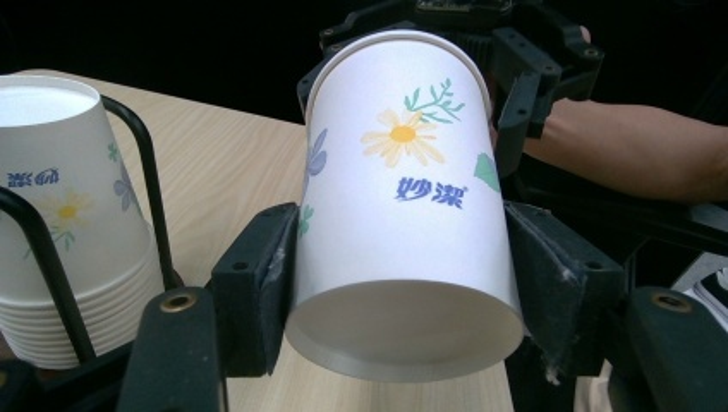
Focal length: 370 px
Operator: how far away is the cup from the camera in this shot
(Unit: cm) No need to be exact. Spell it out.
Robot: Seven centimetres.
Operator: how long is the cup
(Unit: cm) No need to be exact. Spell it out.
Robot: Nine centimetres.
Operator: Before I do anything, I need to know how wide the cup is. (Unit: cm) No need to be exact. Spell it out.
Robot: Four centimetres.
